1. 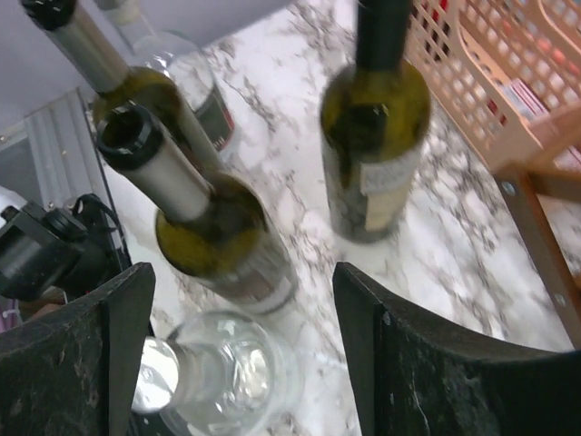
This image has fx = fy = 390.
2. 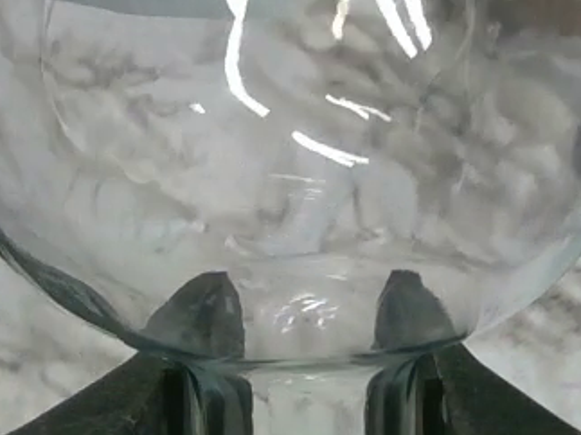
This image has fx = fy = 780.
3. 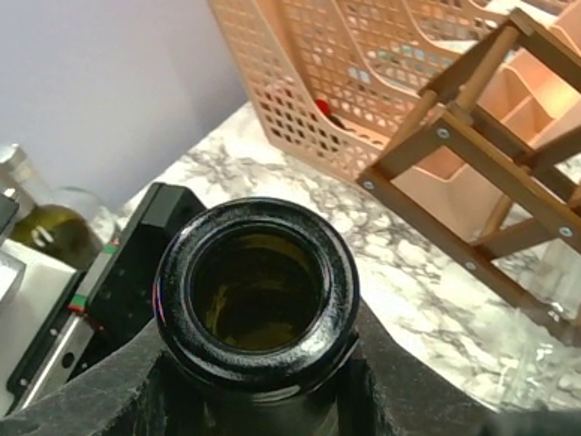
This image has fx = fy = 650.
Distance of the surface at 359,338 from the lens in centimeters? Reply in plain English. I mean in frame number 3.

Close to 10.9 cm.

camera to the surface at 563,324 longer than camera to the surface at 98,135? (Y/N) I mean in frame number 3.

N

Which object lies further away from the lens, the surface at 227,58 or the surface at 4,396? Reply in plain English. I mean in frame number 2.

The surface at 4,396 sits farther back.

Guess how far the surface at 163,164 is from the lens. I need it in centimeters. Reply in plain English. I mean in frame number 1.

About 16.9 cm.

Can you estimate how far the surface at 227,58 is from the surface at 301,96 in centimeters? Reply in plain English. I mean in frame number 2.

Around 1.4 cm.

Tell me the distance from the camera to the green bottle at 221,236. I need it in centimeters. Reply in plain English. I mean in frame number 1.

It's roughly 23.3 cm from the lens.

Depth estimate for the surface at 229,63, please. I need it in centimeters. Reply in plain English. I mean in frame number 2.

The depth is 13.0 cm.

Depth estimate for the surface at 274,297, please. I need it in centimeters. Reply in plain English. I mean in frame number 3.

12.1 cm, roughly.

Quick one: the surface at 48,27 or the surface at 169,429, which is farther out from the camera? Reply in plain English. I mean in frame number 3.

The surface at 48,27 lies farther out.

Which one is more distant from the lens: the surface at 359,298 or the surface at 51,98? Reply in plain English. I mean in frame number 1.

That would be the surface at 51,98.

